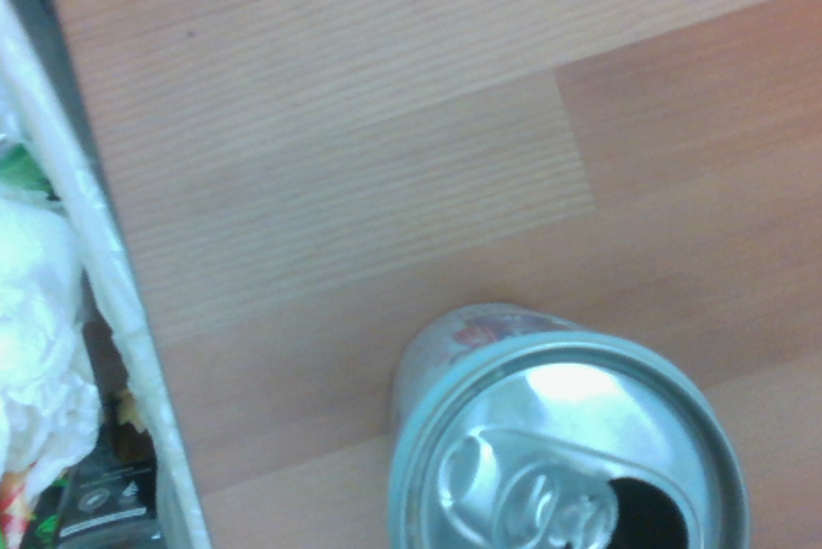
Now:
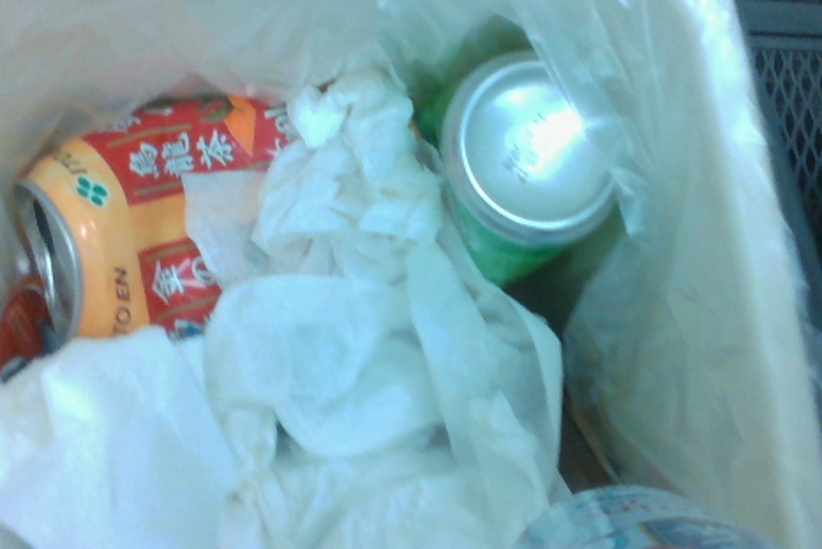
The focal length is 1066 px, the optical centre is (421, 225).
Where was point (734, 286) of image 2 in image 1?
hidden
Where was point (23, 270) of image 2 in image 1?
out of view
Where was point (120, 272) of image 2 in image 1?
out of view
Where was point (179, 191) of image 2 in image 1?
out of view
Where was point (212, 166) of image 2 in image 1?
out of view
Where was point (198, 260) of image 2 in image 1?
out of view
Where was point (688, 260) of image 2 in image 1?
hidden
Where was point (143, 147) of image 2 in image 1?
out of view
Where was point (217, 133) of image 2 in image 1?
out of view
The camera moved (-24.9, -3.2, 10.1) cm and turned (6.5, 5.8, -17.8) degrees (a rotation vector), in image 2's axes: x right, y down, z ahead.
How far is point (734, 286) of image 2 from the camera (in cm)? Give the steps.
Same point in image 1: hidden, so can't triangulate
Estimated depth ≈ 32.7 cm
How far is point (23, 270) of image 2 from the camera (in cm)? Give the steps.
Same point in image 1: out of view, so can't triangulate
Estimated depth ≈ 38.4 cm
